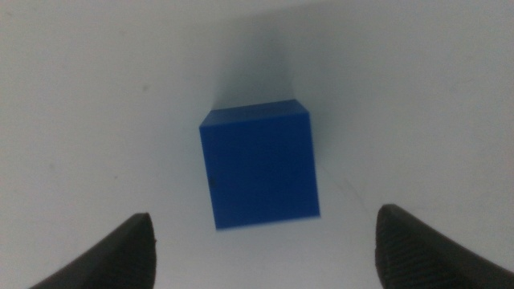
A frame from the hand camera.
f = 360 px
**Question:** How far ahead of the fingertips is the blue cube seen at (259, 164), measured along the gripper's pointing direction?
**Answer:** 4.8 centimetres

